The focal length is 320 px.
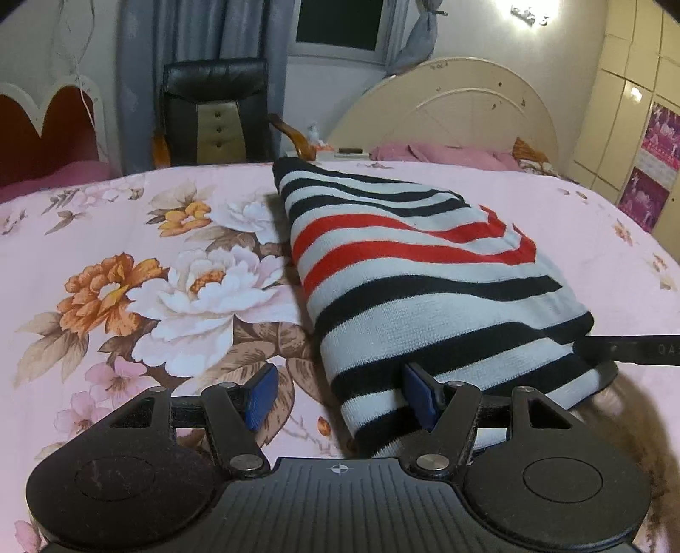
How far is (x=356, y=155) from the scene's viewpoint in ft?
5.125

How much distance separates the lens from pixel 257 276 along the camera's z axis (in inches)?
9.68

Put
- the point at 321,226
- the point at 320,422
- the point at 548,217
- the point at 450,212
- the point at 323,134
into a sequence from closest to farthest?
the point at 320,422 < the point at 321,226 < the point at 450,212 < the point at 548,217 < the point at 323,134

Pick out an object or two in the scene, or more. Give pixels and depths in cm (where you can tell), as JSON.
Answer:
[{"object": "pink floral bedsheet", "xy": [140, 255], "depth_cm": 23.2}, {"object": "cream headboard", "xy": [451, 106], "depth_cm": 153.8}, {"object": "black office chair", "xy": [217, 115], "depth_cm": 104.6}, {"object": "folded knit garment", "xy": [417, 272], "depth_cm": 18.4}, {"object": "red scalloped headboard", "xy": [47, 127]}]

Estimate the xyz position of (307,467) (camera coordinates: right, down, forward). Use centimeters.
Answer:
(-0.7, 3.7, 6.1)

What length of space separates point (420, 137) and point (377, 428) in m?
1.839

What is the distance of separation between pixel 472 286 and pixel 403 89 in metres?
1.646

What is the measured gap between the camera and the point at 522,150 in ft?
5.953

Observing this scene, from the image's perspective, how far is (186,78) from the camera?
2.952 ft

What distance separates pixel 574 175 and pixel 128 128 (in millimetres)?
3248

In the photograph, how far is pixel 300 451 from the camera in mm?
150

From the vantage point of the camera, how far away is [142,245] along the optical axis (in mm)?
242

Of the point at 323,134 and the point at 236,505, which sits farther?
the point at 323,134

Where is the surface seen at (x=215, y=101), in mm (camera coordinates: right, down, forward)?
(-496, -764, 1020)

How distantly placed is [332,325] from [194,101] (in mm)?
1241

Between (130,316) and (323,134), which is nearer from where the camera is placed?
(130,316)

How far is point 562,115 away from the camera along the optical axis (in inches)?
69.85

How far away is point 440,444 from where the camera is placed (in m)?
0.069
